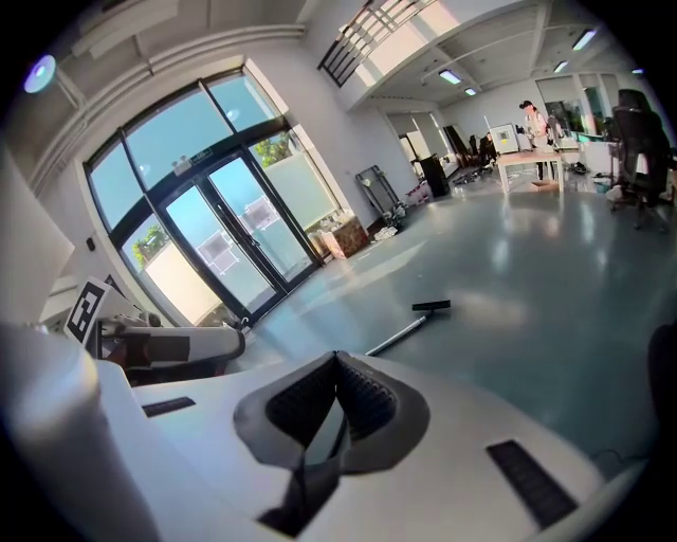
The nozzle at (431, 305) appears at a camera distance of 99cm.
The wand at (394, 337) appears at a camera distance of 101cm.
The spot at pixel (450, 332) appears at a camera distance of 82cm.
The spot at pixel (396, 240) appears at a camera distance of 220cm.
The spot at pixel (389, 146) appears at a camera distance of 296cm.
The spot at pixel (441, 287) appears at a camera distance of 112cm.
